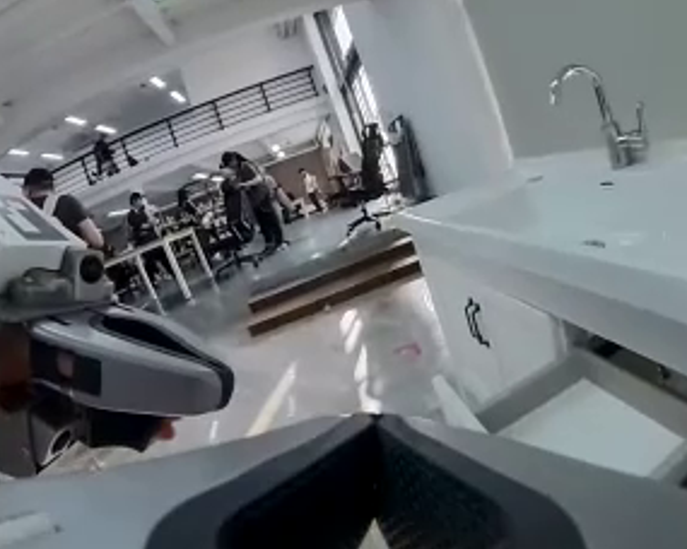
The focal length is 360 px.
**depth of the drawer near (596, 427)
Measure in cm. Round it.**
About 44 centimetres

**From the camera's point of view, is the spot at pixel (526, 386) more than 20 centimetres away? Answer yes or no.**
Yes

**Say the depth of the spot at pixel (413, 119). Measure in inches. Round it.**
About 145 inches

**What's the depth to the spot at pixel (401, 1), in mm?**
About 2743 millimetres

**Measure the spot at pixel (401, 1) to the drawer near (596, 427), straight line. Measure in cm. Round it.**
About 355 centimetres

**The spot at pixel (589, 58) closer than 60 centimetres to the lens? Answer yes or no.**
No

